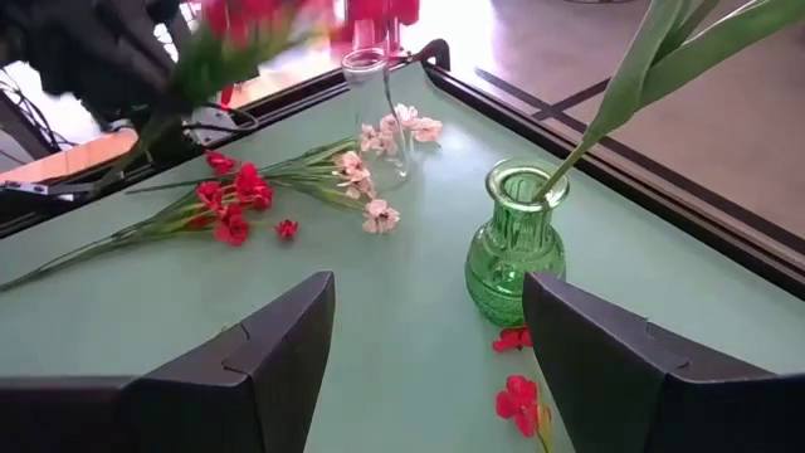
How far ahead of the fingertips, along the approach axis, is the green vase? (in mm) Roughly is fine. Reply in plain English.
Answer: Measured along the approach axis, the fingertips are short of the green vase by 152mm.
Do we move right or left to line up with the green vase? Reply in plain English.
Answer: From the hand's current position, the green vase is to the right.
